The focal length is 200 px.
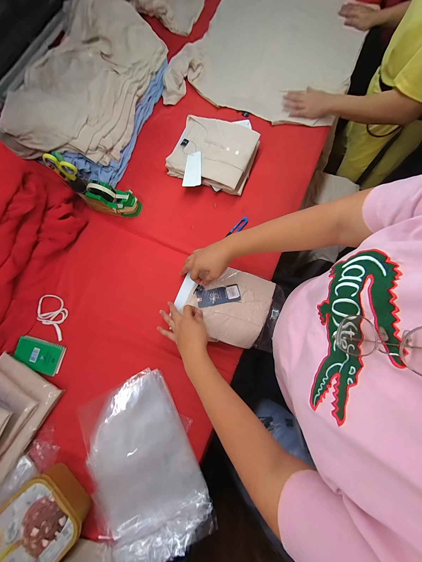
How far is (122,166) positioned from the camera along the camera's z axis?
67.7 cm

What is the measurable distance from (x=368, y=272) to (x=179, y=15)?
1.241m

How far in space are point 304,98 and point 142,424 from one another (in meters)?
1.138

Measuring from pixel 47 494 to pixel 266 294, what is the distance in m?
0.705

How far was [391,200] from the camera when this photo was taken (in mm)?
265

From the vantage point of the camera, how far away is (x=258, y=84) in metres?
0.728

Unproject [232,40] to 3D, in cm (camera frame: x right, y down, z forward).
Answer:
(8.5, -94.4, 77.6)

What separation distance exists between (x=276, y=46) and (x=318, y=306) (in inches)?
41.68

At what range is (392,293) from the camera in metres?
0.197

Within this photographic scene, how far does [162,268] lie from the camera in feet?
2.050

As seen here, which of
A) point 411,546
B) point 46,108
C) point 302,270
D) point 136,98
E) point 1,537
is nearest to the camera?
point 411,546

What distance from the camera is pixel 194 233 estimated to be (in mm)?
649

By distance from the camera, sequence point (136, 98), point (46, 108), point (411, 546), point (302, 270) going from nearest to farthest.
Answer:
point (411, 546), point (46, 108), point (136, 98), point (302, 270)

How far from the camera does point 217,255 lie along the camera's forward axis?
0.472m

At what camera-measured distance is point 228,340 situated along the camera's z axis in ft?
1.756

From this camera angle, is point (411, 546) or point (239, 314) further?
point (239, 314)

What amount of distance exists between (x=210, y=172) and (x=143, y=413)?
2.352ft

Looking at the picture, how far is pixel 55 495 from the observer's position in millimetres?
452

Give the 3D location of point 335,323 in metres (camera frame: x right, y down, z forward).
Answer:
(0.162, 0.055, 0.258)

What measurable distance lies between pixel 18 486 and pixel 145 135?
3.566 feet

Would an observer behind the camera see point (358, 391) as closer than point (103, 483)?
Yes

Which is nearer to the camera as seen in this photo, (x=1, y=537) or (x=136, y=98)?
(x=1, y=537)

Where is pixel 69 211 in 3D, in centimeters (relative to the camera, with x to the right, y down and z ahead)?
(-41.1, -20.4, 57.7)
